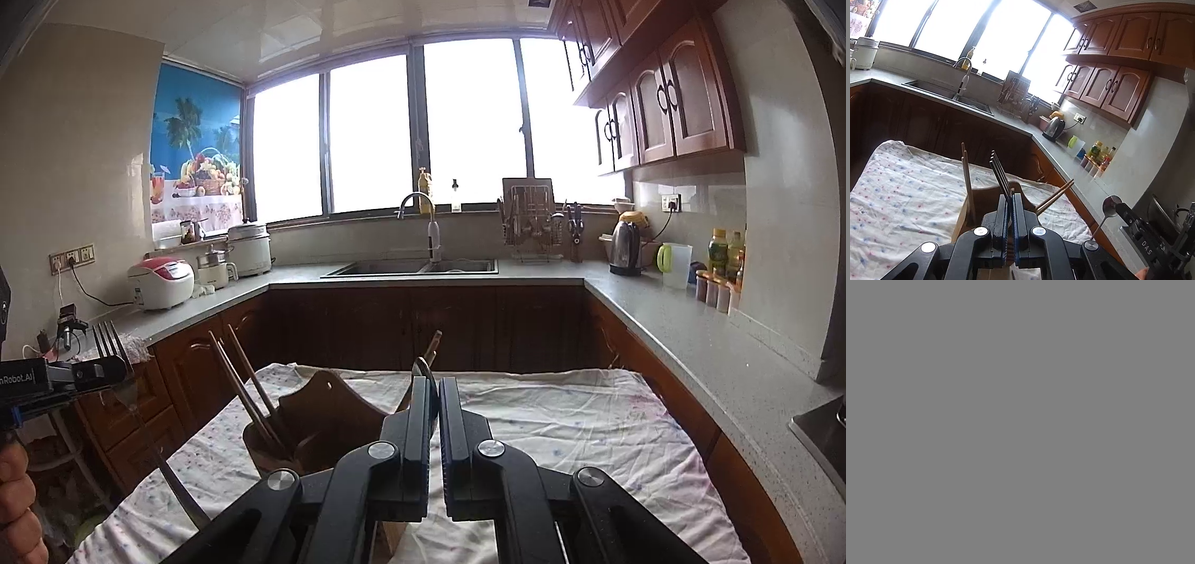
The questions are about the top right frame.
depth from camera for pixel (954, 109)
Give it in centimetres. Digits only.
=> 116
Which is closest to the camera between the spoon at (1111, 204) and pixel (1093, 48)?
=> spoon at (1111, 204)
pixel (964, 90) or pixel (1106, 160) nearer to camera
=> pixel (1106, 160)
